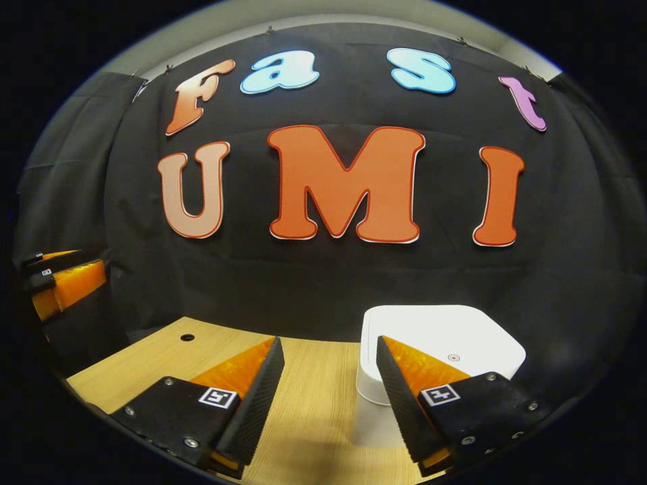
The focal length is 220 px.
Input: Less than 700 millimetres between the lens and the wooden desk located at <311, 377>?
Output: yes
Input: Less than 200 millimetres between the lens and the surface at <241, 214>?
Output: no
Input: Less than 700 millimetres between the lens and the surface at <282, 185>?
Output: yes
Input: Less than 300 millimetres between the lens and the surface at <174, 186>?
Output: no
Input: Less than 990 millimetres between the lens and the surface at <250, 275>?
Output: yes
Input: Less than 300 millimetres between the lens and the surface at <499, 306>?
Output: no
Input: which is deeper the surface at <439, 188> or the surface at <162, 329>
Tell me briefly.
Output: The surface at <162, 329> is further.
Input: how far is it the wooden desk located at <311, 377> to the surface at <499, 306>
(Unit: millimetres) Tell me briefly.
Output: approx 596 millimetres
